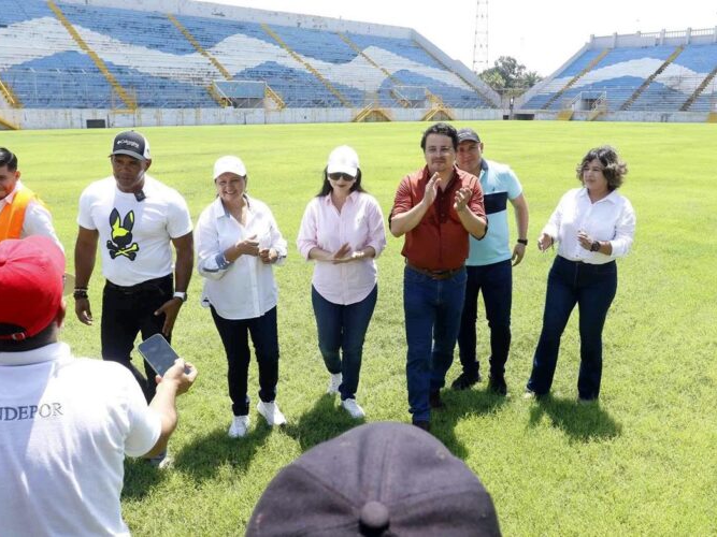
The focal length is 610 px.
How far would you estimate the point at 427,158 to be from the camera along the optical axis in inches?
159

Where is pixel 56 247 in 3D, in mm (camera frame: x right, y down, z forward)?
(-903, -63, 1835)

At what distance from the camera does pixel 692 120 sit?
48231mm

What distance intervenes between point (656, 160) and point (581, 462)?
18217 millimetres

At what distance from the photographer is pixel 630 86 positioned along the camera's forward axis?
59174 mm

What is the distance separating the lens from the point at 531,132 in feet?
110

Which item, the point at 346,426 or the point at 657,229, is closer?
the point at 346,426

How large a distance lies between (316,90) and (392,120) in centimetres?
758

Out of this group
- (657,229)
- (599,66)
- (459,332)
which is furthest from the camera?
(599,66)

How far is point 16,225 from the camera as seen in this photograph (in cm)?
450

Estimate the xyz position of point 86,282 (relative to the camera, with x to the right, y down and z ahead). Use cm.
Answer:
(-193, 10, 435)

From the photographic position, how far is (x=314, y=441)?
414 cm

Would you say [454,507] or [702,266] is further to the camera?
[702,266]

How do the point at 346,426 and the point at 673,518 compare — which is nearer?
the point at 673,518

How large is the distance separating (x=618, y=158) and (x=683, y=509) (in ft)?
7.65

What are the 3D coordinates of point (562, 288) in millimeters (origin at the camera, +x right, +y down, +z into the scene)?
(1524, 148, 4489)

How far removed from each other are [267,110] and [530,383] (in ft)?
137

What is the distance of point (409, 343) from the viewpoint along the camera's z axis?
14.0 feet

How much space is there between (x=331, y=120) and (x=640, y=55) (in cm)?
3857

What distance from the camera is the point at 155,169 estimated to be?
16.4 meters

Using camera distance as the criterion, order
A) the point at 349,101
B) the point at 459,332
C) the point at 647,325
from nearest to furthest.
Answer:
the point at 459,332 → the point at 647,325 → the point at 349,101

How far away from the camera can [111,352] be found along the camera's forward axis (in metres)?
4.07

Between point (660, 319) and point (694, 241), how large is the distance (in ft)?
13.1
